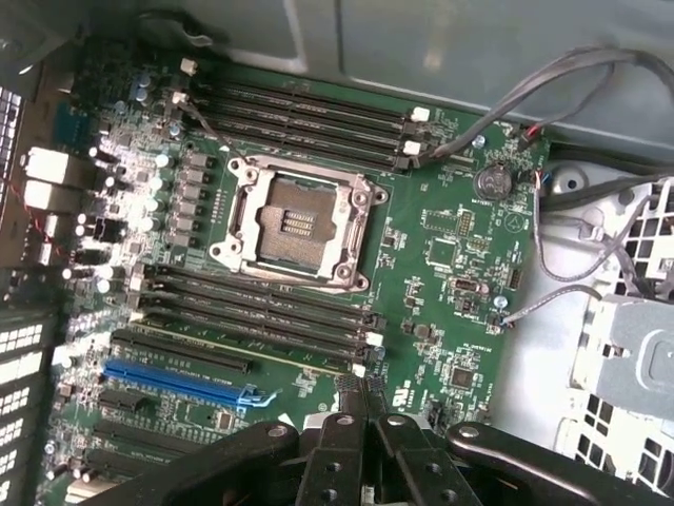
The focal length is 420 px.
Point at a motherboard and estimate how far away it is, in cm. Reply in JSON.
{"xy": [263, 232], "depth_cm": 26.2}
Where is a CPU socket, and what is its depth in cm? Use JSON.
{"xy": [298, 216], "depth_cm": 26.2}
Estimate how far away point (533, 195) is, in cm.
25.8
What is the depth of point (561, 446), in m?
0.272
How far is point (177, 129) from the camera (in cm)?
25.9
